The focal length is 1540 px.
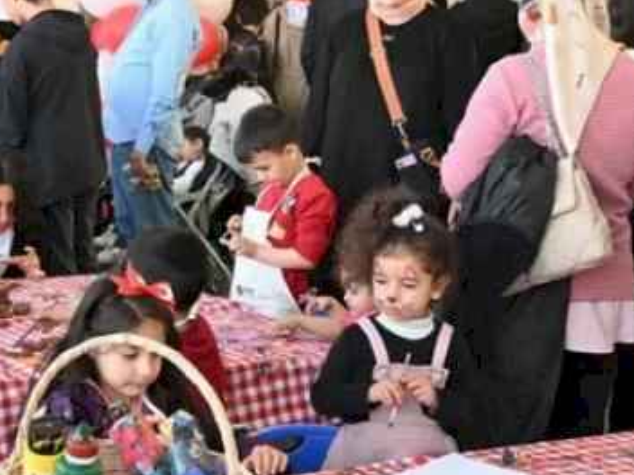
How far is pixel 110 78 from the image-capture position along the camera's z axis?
6.16 metres

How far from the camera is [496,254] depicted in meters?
3.36

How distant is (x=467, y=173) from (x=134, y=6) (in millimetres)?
4689

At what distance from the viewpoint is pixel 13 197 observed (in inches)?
179

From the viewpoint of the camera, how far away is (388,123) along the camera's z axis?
4712mm

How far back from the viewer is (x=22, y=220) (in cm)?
464

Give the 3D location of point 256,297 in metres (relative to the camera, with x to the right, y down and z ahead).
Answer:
(-0.16, 0.16, 4.11)

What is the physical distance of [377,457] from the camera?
9.97ft

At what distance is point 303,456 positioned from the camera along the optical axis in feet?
9.94

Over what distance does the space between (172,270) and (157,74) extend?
2.68 m

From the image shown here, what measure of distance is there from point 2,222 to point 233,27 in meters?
4.31

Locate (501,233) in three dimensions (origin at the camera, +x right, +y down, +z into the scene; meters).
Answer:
(0.40, -0.01, 3.37)

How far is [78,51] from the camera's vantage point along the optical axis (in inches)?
209

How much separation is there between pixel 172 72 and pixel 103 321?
3.10m

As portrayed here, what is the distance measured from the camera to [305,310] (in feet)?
13.4

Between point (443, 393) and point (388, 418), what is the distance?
165 millimetres

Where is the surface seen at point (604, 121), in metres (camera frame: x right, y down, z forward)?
(0.64, -0.26, 3.49)

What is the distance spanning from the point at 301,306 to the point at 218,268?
1.66m
